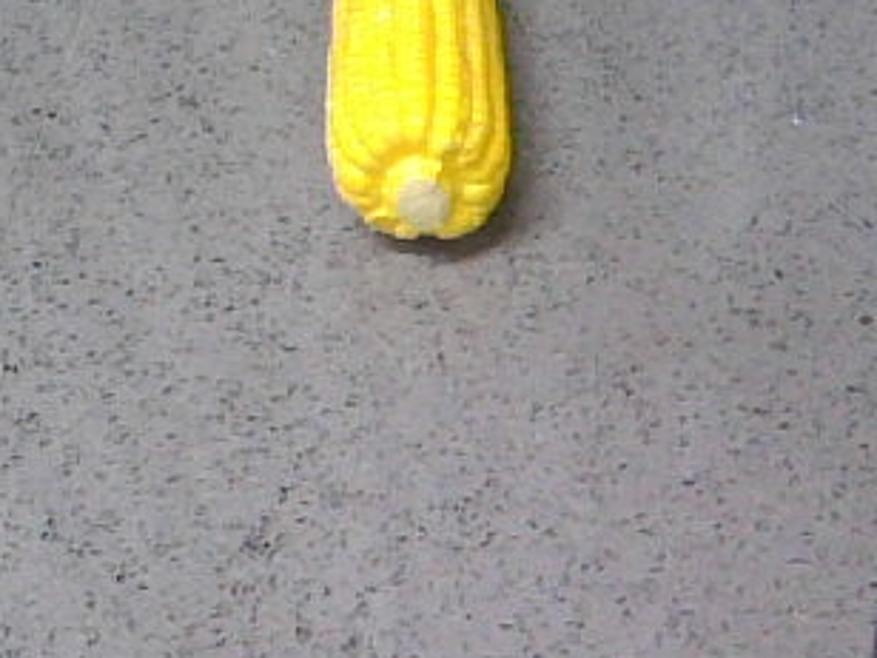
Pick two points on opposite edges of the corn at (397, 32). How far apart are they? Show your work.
True size ≈ 5.0 cm
Endpoints: (331, 32), (505, 32)
Size in pixels = 505 − 331 = 174 px
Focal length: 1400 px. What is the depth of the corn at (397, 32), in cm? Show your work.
Distance from the camera = focal length × true size ÷ size in pixels = 1400 × 5.0 ÷ 174 = 40.2 cm
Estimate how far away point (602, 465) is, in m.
0.34
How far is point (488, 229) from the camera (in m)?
0.40
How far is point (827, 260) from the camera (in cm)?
39.0
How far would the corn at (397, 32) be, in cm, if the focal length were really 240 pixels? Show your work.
Distance from the camera = focal length × true size ÷ size in pixels = 240 × 5.0 ÷ 174 = 6.9 cm
